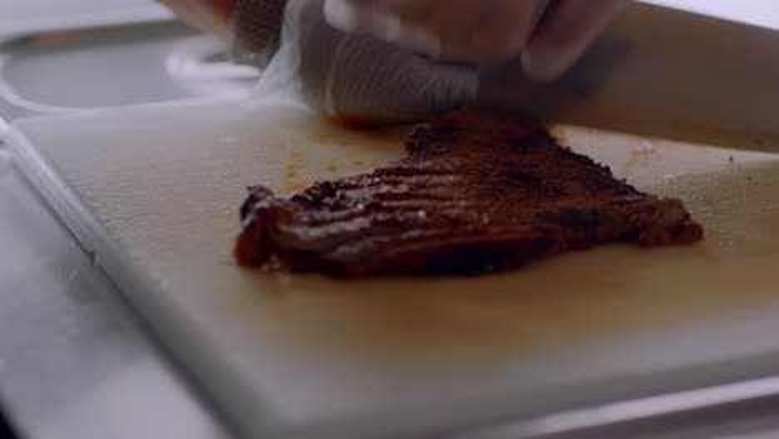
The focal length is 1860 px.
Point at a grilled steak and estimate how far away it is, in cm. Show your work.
Location: (458, 207)
Opposite edges: (245, 226), (678, 200)
Size in pixels = √((678 - 245)² + (226 - 200)²) = 434 px
Real size ≈ 16.5 cm
Distance = focal length · real size / size in pixels = 1860 · 16.5 / 434 = 70.7 cm
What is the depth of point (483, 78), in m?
0.81
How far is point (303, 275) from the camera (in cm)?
68.3
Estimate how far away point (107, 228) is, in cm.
71.9
